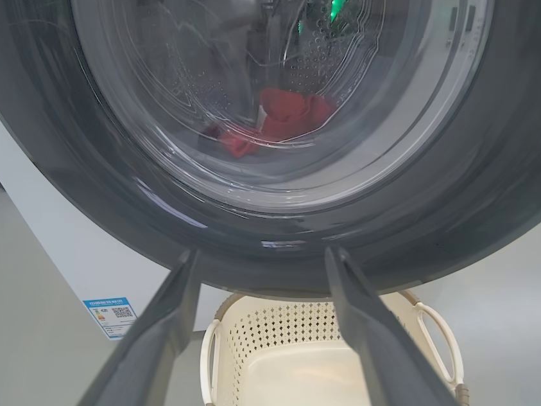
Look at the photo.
Could you estimate how far point (55, 394) is from the camera? (in inches) Roughly is fine. Answer: 15 in
How far off is point (11, 345) from whoever took this picture? (in inches) Roughly is fine. Answer: 17 in
Who's closer to the camera, point (40, 277) or point (119, 315)? Answer: point (119, 315)
What's the distance to point (40, 336) from the camera position? (in inches) Roughly is fine. Answer: 17 in
So how far is point (55, 394) from point (11, 345)? (in inches) Roughly is fine. Answer: 4 in
